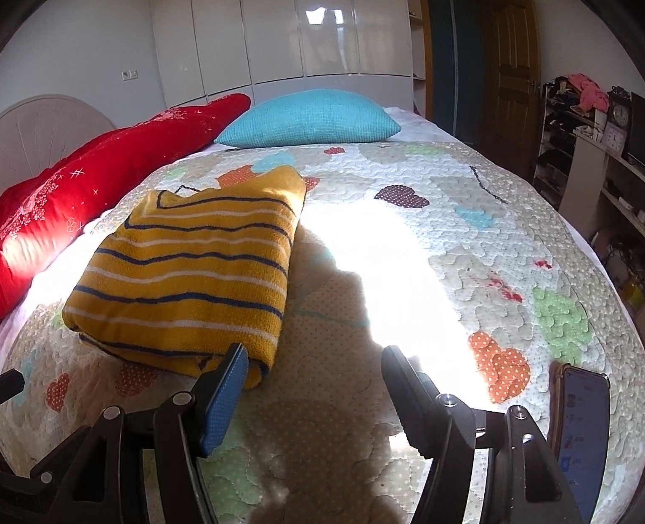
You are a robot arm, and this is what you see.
Operator: How long would a straight line from the surface at 260,344 to the surface at 229,267 be? I need it in cm.
Robot: 6.7 cm
Operator: Tell me the distance from the viewpoint to the surface at 533,322. I need it in cm.
Robot: 16.5 cm
Operator: How much is the distance from the surface at 263,364 to the surface at 467,173? I need it in cm.
Robot: 43.8 cm
Operator: Please report the distance between the lens and the surface at 260,344. I need it in cm.
Robot: 14.2 cm
Operator: What's the additional depth of the surface at 467,173 compared with the surface at 366,405? I need it in cm.
Robot: 24.6 cm
Operator: From the camera, how far is the surface at 229,267? I need it in cm.
Robot: 18.1 cm
Operator: Estimate the real-world distance between the surface at 533,322 and the surface at 366,405. I need it in cm.
Robot: 16.5 cm
Operator: i need the depth for the surface at 263,364
I need it in cm.
Robot: 13.8 cm
